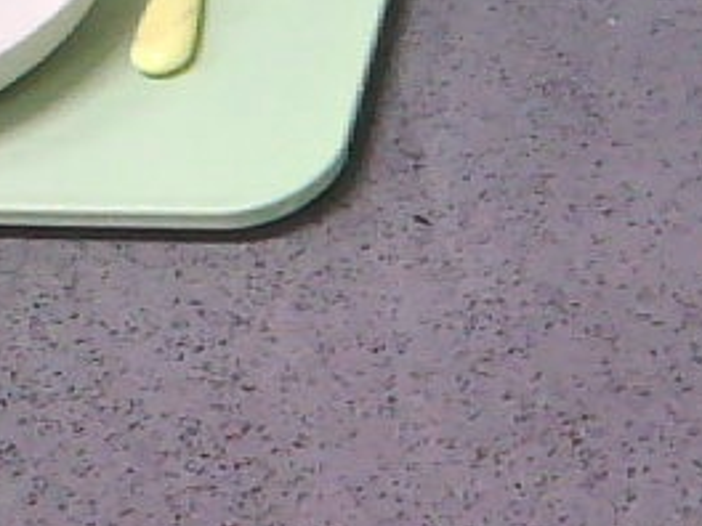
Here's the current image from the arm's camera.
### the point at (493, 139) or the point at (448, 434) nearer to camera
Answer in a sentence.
The point at (448, 434) is closer to the camera.

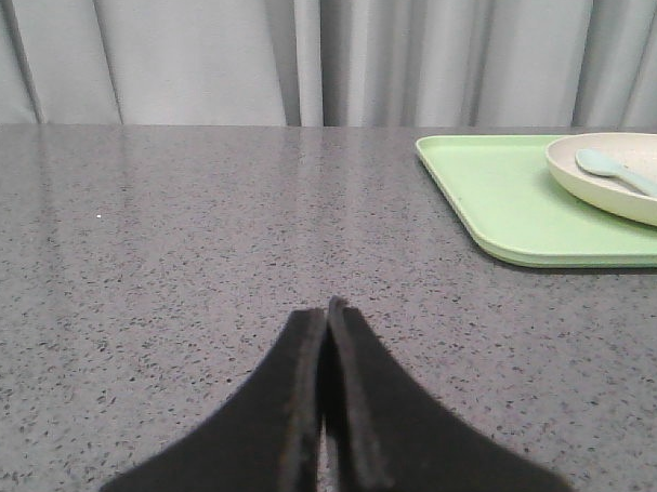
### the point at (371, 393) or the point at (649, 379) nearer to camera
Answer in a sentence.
The point at (371, 393) is closer to the camera.

